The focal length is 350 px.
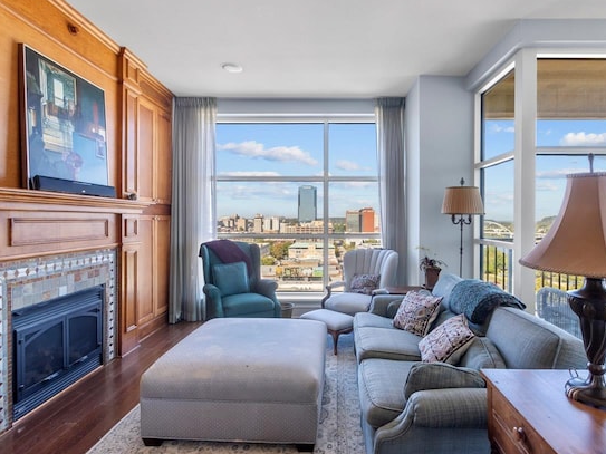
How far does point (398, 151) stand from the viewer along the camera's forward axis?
437 centimetres

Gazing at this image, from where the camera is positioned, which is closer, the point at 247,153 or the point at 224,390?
the point at 224,390

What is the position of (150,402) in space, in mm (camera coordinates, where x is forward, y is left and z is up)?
(1978, 856, -985)

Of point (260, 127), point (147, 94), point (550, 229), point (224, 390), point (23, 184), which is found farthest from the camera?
point (260, 127)

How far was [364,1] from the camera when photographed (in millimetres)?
2468

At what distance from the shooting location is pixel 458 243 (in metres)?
3.77

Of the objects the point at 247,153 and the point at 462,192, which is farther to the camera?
the point at 247,153

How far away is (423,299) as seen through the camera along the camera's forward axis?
2663 millimetres

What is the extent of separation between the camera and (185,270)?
14.8 ft

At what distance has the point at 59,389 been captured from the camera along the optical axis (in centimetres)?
260

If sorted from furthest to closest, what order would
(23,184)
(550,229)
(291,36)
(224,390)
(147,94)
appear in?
(147,94)
(291,36)
(23,184)
(224,390)
(550,229)

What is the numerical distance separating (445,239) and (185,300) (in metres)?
3.27

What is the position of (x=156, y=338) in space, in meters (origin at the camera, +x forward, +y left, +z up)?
(3.83, 1.59, -1.22)

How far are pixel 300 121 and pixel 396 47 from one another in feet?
6.09

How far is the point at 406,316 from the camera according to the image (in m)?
2.64

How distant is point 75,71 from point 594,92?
13.9 ft

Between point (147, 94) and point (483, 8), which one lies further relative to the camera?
point (147, 94)

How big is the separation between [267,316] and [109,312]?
1466 mm

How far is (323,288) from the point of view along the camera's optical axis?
15.7 feet

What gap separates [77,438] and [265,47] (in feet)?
10.6

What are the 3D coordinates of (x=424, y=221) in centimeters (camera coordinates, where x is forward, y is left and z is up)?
(378, -136, 6)

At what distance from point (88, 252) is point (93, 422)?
130 cm

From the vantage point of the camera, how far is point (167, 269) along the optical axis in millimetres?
4495
